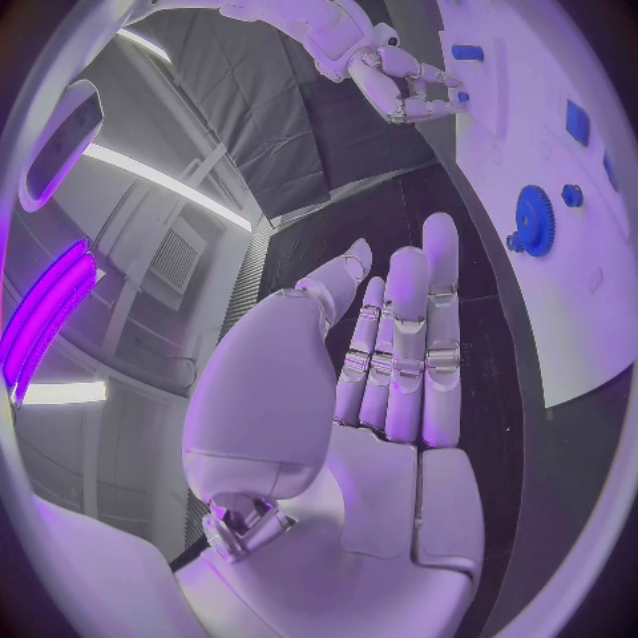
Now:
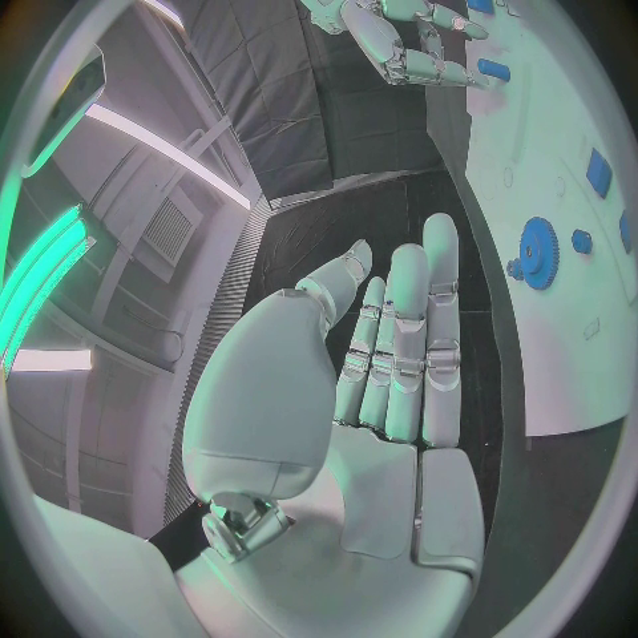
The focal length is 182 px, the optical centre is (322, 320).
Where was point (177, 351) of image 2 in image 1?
[190, 376]
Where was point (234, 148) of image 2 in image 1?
[231, 173]
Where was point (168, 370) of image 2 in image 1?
[182, 395]
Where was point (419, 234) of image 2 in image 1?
[418, 232]
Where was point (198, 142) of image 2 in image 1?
[196, 172]
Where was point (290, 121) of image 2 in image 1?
[282, 140]
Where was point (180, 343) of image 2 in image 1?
[192, 368]
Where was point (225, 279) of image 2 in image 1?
[233, 301]
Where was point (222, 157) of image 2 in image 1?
[220, 184]
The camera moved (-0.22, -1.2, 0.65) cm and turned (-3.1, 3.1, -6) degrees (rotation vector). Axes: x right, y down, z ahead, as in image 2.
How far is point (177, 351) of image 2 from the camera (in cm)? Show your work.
Match in image 1: (190, 376)
Lens distortion: too large to triangulate
Depth by eye ~ 130.7 cm
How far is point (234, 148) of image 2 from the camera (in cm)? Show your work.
Match in image 1: (231, 173)
Lens distortion: too large to triangulate
Depth by eye ~ 204.8 cm
